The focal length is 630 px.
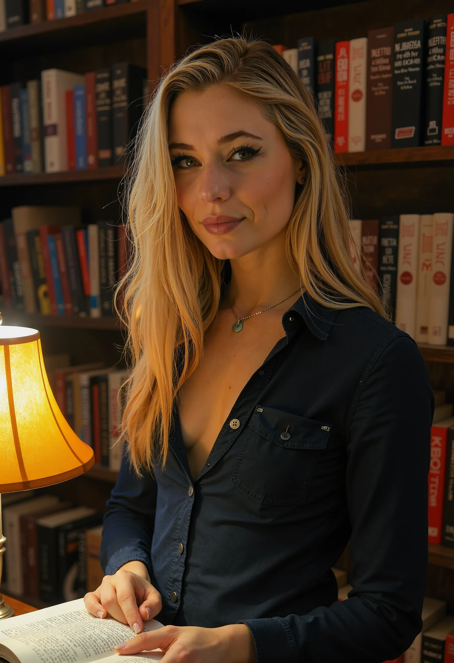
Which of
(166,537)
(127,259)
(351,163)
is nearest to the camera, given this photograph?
(166,537)

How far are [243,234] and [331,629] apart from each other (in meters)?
0.62

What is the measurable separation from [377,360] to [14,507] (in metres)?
1.71

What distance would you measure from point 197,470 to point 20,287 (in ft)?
4.09

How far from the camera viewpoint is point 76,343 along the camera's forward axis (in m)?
2.30

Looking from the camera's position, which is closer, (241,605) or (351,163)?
(241,605)

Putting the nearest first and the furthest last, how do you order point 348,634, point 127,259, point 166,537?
point 348,634 < point 166,537 < point 127,259

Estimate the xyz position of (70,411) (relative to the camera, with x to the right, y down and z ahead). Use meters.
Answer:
(-0.51, 0.26, 2.04)

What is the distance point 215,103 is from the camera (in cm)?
104

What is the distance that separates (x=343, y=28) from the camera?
1.67 metres

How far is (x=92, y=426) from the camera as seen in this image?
2.01 metres

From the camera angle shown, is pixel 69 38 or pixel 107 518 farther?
pixel 69 38

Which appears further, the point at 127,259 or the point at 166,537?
the point at 127,259

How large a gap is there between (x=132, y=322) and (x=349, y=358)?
1.65 ft

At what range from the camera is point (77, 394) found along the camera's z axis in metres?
2.04

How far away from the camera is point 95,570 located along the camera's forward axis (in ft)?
6.56

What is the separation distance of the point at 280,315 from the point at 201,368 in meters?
0.19

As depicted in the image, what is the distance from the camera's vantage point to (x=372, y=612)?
0.88m

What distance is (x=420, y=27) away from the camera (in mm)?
1330

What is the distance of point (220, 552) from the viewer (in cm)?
100

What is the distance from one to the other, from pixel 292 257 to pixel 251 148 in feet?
0.68

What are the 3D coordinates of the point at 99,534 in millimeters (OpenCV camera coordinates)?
(-403, 642, 1992)

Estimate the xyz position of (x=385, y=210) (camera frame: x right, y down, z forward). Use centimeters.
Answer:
(42, -32, 166)
